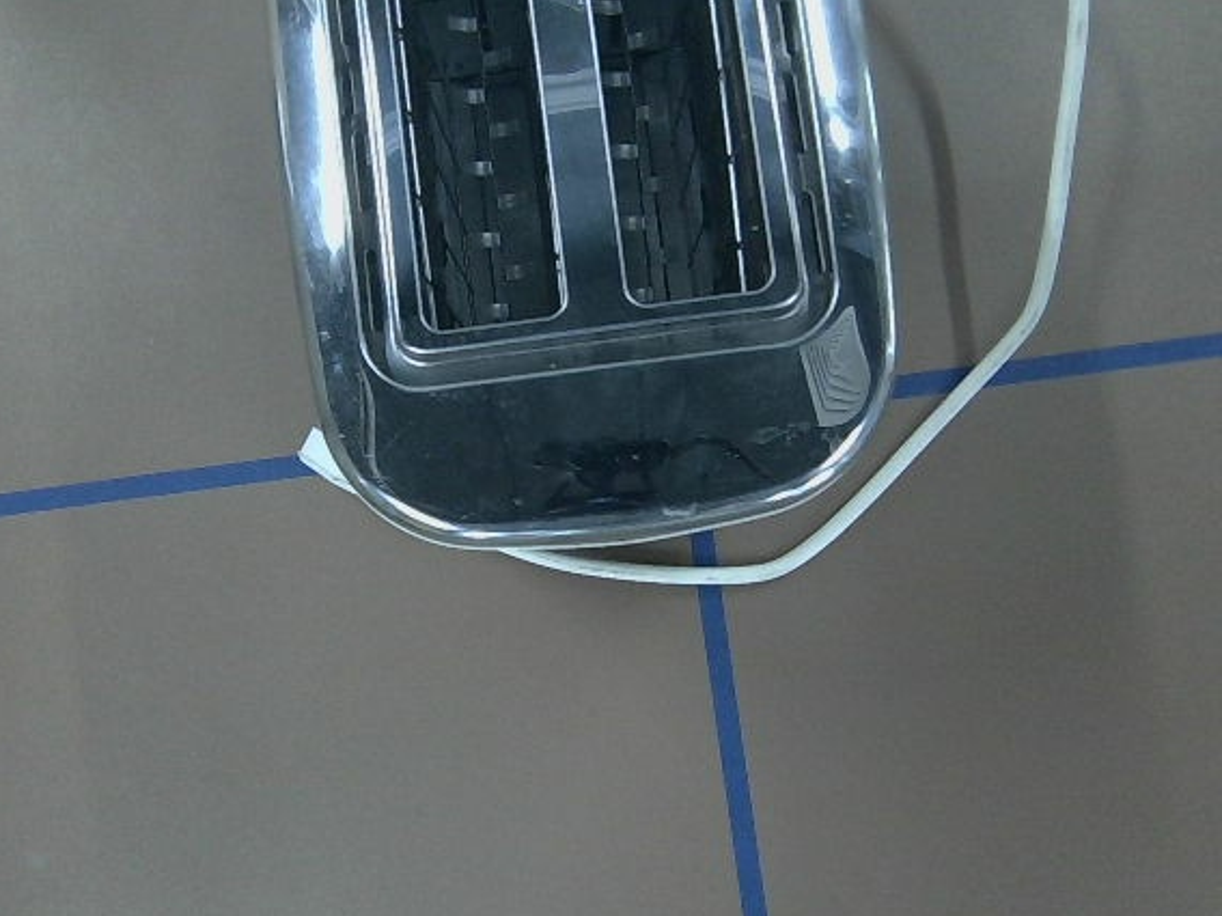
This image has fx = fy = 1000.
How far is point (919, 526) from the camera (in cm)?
42.4
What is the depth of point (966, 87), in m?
0.44
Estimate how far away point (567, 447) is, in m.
0.25
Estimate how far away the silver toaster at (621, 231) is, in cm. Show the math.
True span: about 15.1 cm
Edge pixels: (296, 253), (885, 214)
Apparent span = sqrt((885 - 296)^2 + (253 - 214)^2) = 590 px
Distance = focal length * true span / apparent span = 1000 * 15.1 / 590 = 25.6 cm
